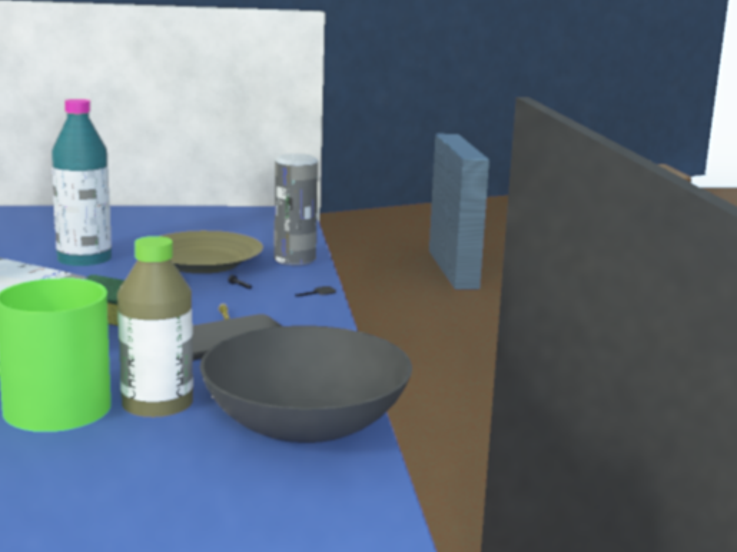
Prompt: what's the gap in depth from the can at pixel (295, 209) to the surface at (505, 498)
In m, please. Digits only.
Response: 0.41

Prompt: Give the depth of the plate at pixel (211, 250) relative to the camera. In m, please. Digits only.
Response: 1.31

Prompt: Please tell me the depth of the bowl at pixel (305, 381) as seen from the camera. In m, please. Digits only.
Response: 0.92

Prompt: How do the mug at pixel (49, 352) and the surface at (102, 545) compare, which is closer to the camera?
Response: surface at (102, 545)

Prompt: Camera distance of the surface at (62, 301), in m? Digits only.
Response: 0.89

Prompt: From the camera's viewpoint, is the surface at (206, 345) closer in than the surface at (281, 179)?
Response: Yep.

